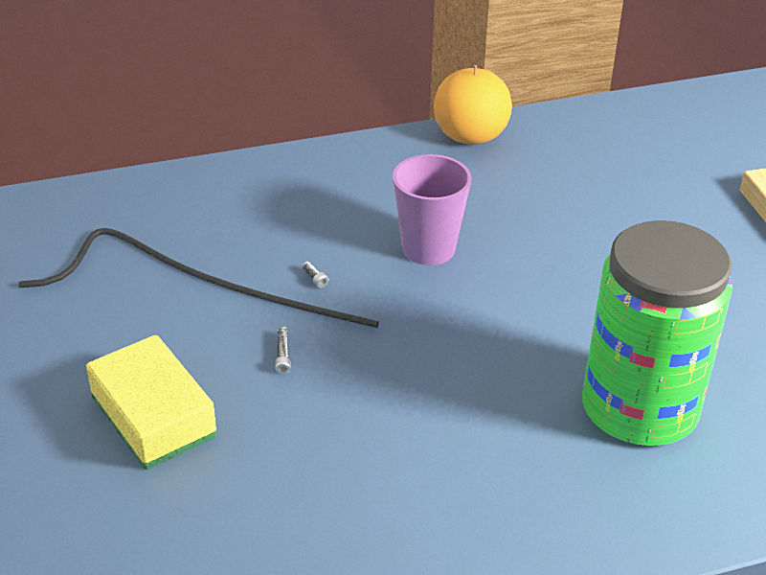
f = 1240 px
Please identify which of the sponge near (151, 402) and the spot at (473, 162) is nearest the camera. -> the sponge near (151, 402)
Camera distance of the cup near (430, 216) in mm? -> 1038 mm
What is the range offset of the spot at (634, 59) behind the spot at (670, 315) in mm? -> 2406 mm
Which is closest to the camera between the spot at (752, 178) and the spot at (137, 414)? -> the spot at (137, 414)
In three-dimensional space, how far apart are the sponge near (151, 402) and the cup near (430, 216) in mm? -> 287 mm
Who's farther from the camera here, the spot at (738, 308) or the jar near (656, 332)? -> the spot at (738, 308)
